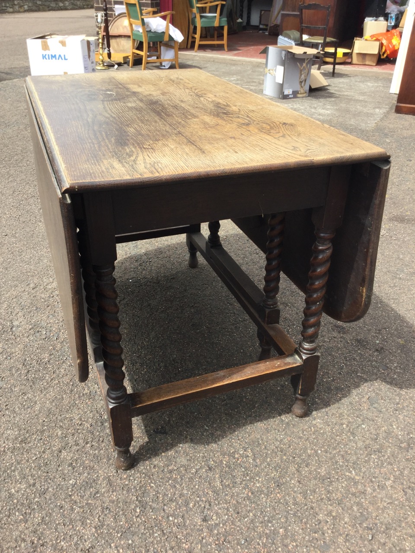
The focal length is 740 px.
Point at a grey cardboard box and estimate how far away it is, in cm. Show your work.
Location: (288, 71)
Endpoints: (279, 98), (296, 46)
Size in the image = sqrt((296 - 279)^2 + (98 - 46)^2) = 55 px
True size: about 32.2 cm
Depth = focal length * true size / size in the image = 740 * 32.2 / 55 = 433.2 cm
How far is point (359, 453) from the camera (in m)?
2.40
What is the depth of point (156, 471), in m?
2.37
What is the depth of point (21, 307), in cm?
274.0
